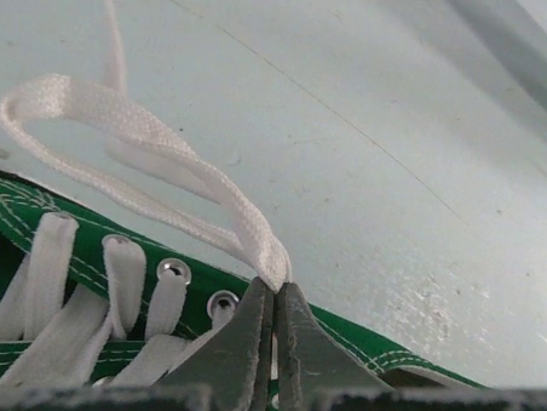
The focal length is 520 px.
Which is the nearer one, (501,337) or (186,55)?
(186,55)

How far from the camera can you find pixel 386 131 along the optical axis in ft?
1.013

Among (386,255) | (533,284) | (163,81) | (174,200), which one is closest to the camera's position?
(174,200)

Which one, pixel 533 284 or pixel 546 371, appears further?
pixel 533 284

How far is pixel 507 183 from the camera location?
36.0cm

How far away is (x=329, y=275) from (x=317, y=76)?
0.114m

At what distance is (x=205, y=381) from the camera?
0.078 meters

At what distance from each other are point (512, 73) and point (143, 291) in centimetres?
38.0

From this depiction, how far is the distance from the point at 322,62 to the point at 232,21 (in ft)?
0.187

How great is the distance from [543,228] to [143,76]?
0.964 feet

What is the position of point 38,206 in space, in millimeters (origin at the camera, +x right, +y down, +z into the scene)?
(-66, 0, 147)

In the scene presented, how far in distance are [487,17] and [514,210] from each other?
0.172 meters

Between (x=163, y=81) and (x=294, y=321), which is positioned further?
(x=163, y=81)

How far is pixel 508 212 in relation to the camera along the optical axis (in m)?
0.349

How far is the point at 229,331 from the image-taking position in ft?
0.336

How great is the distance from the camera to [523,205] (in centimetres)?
36.1

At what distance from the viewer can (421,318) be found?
0.893 ft

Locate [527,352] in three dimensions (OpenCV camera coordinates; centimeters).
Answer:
(15.5, 9.0, 31.0)

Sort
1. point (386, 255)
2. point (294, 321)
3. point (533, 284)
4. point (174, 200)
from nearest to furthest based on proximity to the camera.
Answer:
point (294, 321), point (174, 200), point (386, 255), point (533, 284)

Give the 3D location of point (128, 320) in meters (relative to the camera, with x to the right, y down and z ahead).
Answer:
(-0.039, 0.031, 0.139)

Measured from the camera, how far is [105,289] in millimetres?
139

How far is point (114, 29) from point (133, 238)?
12.3cm

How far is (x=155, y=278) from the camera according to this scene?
5.77 inches
